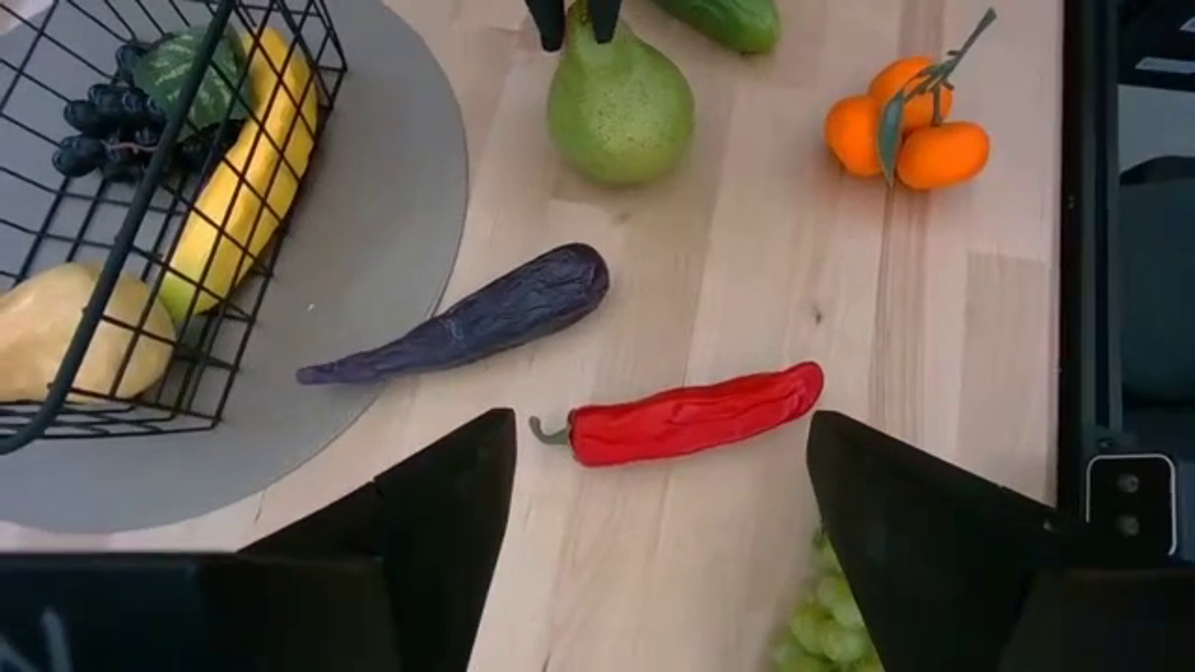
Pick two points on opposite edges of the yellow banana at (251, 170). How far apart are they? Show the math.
Actual span ≈ 14.4 cm
Endpoints: (206, 308), (290, 55)
Span in pixels = √((290 − 206)² + (308 − 55)²) = 267 px
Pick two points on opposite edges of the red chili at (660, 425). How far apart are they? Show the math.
Actual span ≈ 12.6 cm
Endpoints: (568, 444), (821, 393)
Span in pixels = √((821 − 568)² + (444 − 393)²) = 258 px
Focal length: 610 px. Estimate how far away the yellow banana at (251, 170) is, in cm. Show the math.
Distance = focal length × actual span ÷ span in pixels = 610 × 14.4 ÷ 267 = 32.9 cm
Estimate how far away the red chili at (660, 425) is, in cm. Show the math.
Distance = focal length × actual span ÷ span in pixels = 610 × 12.6 ÷ 258 = 29.8 cm
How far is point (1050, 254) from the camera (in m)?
0.324
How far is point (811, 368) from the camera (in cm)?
29.8
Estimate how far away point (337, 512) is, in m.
0.070
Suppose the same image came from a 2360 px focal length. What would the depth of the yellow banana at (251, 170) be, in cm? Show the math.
Distance = focal length × actual span ÷ span in pixels = 2360 × 14.4 ÷ 267 = 127.3 cm
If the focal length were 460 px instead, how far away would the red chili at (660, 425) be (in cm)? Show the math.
Distance = focal length × actual span ÷ span in pixels = 460 × 12.6 ÷ 258 = 22.5 cm
